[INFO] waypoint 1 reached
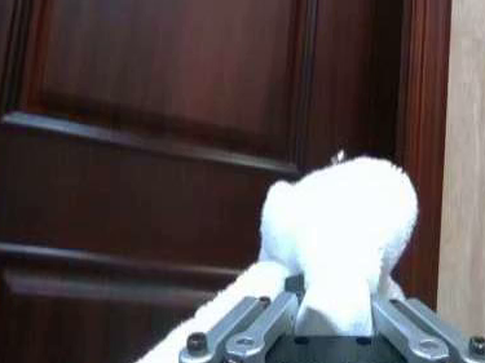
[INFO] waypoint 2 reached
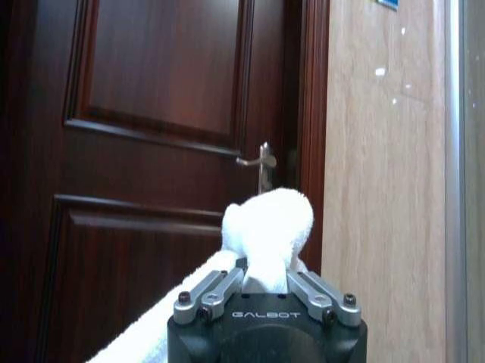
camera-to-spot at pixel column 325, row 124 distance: 65.9 centimeters
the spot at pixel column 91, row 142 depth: 59.8 centimeters
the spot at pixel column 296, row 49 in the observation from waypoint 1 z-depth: 70.7 centimeters
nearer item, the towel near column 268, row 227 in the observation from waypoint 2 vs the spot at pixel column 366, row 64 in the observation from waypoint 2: the towel near column 268, row 227 in the observation from waypoint 2
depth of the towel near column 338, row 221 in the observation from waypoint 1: 19.8 centimeters
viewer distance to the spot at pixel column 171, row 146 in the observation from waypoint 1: 67.3 centimeters
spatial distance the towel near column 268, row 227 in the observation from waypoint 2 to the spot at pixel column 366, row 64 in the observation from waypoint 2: 70.1 centimeters
